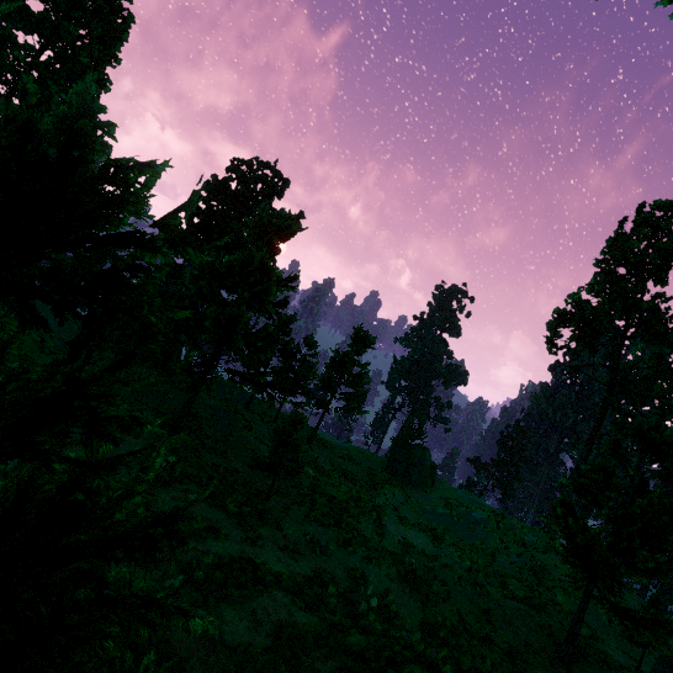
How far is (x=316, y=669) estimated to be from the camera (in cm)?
703

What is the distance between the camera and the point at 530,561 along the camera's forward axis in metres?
25.8

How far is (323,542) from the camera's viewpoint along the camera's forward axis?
42.3 feet

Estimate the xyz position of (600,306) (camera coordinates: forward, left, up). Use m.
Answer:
(30.47, -20.45, 2.34)

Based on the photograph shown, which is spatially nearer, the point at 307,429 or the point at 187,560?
the point at 187,560

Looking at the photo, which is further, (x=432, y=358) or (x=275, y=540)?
(x=432, y=358)

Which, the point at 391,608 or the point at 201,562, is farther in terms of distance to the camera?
the point at 391,608

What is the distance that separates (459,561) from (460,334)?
56358 mm

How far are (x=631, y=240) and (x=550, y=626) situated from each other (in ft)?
99.0

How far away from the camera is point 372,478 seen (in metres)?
33.3

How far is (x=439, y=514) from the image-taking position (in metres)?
32.4

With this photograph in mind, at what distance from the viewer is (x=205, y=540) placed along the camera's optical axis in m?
9.88

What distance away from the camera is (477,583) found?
15.2m

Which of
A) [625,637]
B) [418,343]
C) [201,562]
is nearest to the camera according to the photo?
[201,562]

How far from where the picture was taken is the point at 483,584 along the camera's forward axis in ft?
51.0

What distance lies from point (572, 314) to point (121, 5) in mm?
45695

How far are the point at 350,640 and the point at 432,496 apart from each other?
2967 cm

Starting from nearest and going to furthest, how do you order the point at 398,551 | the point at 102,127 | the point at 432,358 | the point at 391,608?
1. the point at 102,127
2. the point at 391,608
3. the point at 398,551
4. the point at 432,358

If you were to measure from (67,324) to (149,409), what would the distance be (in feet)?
19.0

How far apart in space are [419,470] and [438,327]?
141ft

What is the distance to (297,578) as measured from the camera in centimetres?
998

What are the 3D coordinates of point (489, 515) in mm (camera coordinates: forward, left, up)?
(32045, -12552, -14624)

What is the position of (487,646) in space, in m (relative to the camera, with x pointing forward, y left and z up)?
(12.24, -4.73, -9.68)
